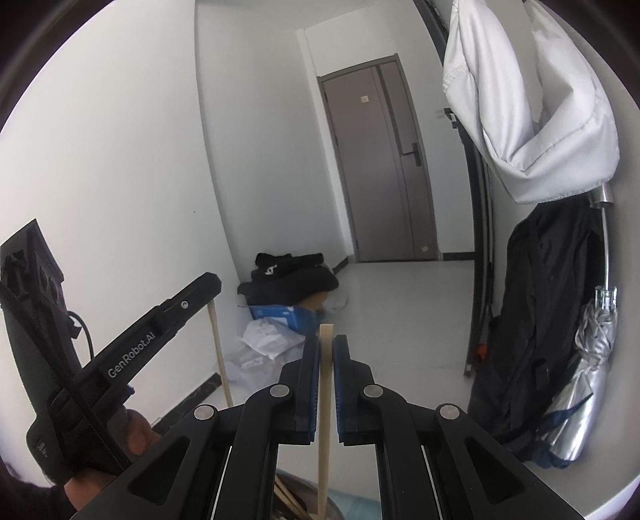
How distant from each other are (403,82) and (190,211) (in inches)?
79.24

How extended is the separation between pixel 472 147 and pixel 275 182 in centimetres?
130.3

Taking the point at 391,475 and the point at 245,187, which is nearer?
the point at 391,475

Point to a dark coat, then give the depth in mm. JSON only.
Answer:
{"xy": [536, 315], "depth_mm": 180}

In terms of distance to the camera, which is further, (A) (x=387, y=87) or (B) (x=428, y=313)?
(A) (x=387, y=87)

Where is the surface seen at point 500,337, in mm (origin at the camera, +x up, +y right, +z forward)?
(-69, 203, 230)

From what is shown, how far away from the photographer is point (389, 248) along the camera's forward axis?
233.8cm

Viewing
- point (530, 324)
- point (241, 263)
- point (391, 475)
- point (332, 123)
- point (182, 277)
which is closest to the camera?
point (391, 475)

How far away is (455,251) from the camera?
6.701ft

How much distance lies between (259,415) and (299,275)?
1219 millimetres

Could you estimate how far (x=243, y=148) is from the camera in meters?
1.279

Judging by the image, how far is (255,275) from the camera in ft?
4.156

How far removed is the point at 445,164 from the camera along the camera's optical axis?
1765 millimetres

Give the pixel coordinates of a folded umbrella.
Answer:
[588, 384]

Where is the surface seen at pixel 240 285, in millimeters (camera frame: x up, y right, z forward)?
(-36, -444, 1214)

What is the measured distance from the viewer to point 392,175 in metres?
2.032

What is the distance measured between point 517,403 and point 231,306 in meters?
1.235

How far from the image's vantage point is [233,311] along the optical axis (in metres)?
1.210

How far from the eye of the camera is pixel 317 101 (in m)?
1.962
